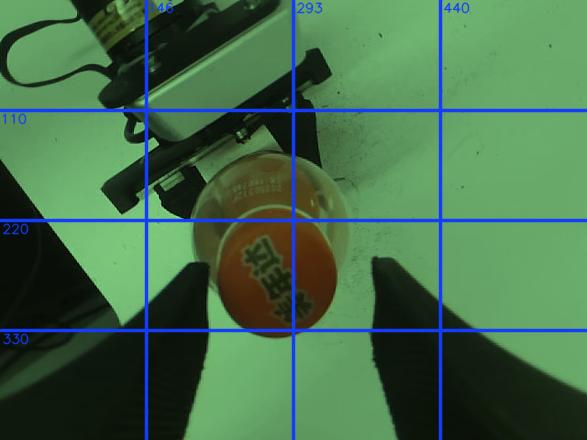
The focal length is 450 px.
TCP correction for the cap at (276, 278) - 0.1 inches left and 0.6 inches up.
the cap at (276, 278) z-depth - 4.1 inches.
